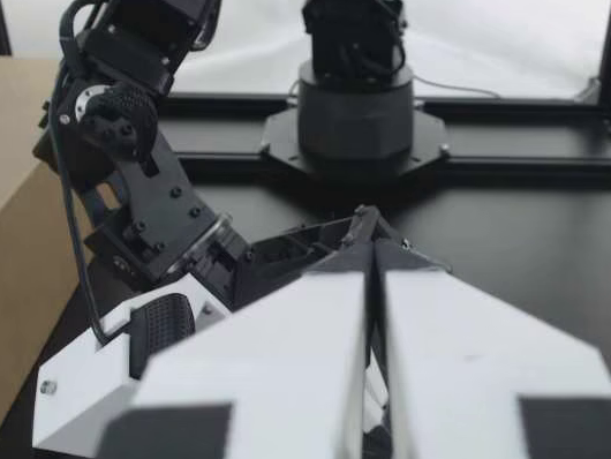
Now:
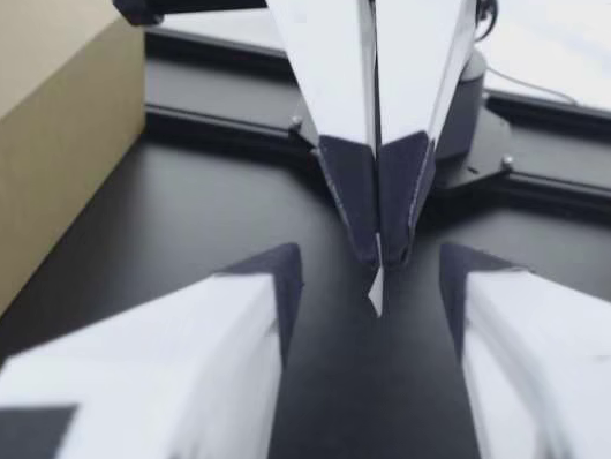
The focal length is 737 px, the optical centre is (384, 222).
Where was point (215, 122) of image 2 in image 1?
[195, 157]
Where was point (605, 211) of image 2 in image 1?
[533, 176]
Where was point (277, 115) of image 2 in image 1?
[246, 144]
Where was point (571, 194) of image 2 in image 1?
[502, 167]
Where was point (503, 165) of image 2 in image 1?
[441, 152]
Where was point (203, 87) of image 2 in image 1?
[179, 133]
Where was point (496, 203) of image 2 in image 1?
[441, 184]
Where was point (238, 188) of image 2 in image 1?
[224, 205]
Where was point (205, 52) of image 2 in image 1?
[175, 105]
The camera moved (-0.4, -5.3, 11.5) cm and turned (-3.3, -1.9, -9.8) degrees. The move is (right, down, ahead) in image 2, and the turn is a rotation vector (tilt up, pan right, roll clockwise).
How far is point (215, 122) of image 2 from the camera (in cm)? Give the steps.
Same point in image 1: (195, 157)
Lens distortion: small
With the camera's turn undone = (195, 157) rotated by (3.3, 1.9, 9.8) degrees = (237, 86)
Parallax in y = 86 - 122 = -36 px
Pixels from centre = 86 - 222 = -136 px
Depth = (focal length × move down - pixels from centre × move ahead) / parallax = (737 × (-5.3) - (-136) × 11.5) / (-36) = (-3906.1 - (-1564)) / (-36) = -2342.1 / (-36) = 65.1 cm
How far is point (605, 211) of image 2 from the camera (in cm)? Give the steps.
Same point in image 1: (533, 176)
Lens distortion: small
With the camera's turn undone = (533, 176) rotated by (3.3, 1.9, 9.8) degrees = (569, 161)
Parallax in y = 161 - 211 = -50 px
Pixels from centre = 161 - 222 = -61 px
Depth = (focal length × move down - pixels from centre × move ahead) / parallax = (737 × (-5.3) - (-61) × 11.5) / (-50) = (-3906.1 - (-701.5)) / (-50) = -3204.6 / (-50) = 64.1 cm
